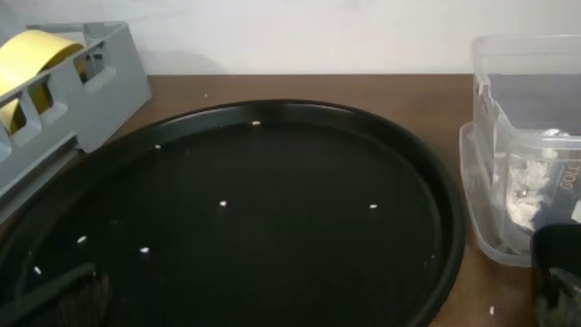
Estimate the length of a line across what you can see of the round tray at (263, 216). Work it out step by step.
Physical size ≈ 35.6 cm
Opposite edges: (4, 237), (464, 237)
Size in the image = 464 - 4 = 460 px
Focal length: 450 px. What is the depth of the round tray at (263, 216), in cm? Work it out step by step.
Distance = focal length * physical size / size in the image = 450 * 35.6 / 460 = 34.8 cm
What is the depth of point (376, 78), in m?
0.61
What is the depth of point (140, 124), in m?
0.55
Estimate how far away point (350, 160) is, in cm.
43.9
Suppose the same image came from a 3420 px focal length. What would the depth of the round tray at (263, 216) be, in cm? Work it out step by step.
Distance = focal length * physical size / size in the image = 3420 * 35.6 / 460 = 264.7 cm
